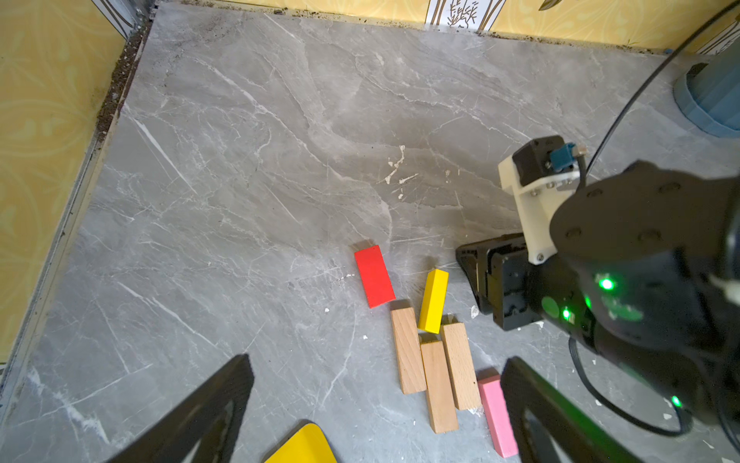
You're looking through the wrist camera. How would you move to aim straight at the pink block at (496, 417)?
123 mm to the right; 188 mm down
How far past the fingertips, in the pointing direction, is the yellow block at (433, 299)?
151 mm
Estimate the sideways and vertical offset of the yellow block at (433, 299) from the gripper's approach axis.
66 mm to the right; 105 mm down
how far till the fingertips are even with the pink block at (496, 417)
85 mm
